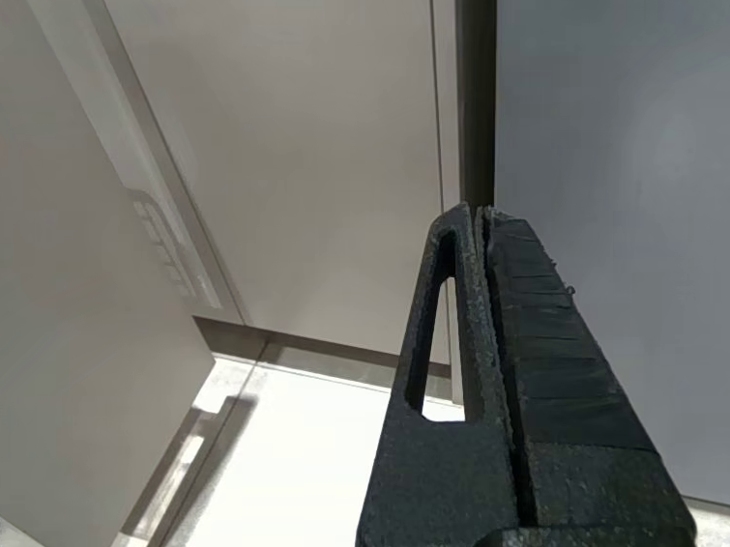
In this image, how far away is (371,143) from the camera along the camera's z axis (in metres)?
0.597

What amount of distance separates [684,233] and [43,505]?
2.197ft

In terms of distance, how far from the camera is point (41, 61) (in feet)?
1.784

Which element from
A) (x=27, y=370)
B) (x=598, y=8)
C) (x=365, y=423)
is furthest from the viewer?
(x=365, y=423)

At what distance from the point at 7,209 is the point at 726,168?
0.562 m

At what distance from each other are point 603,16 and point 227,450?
0.791 m

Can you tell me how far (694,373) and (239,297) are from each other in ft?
1.949

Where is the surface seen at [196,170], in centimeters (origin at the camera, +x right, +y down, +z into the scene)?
(-18.5, -11.5, 71.2)

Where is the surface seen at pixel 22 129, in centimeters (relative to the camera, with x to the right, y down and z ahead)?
(-28.1, -12.0, 54.0)

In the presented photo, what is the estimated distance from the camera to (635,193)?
17.15 inches

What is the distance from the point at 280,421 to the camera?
3.122ft

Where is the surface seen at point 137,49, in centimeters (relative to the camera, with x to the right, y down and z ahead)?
(-21.4, -21.3, 60.6)

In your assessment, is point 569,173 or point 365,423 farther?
point 365,423

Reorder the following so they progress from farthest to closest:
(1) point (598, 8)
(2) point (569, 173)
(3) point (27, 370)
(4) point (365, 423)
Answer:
(4) point (365, 423), (3) point (27, 370), (2) point (569, 173), (1) point (598, 8)

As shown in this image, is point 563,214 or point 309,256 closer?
point 563,214

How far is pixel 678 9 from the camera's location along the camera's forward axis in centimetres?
33.1

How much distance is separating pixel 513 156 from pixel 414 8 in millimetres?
142

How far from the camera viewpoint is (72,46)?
632 mm

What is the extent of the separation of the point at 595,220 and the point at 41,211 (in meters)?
0.477

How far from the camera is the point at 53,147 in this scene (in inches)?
22.64

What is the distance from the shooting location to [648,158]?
410mm

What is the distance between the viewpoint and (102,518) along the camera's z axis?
2.563 feet

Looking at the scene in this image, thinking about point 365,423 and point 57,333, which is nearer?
point 57,333
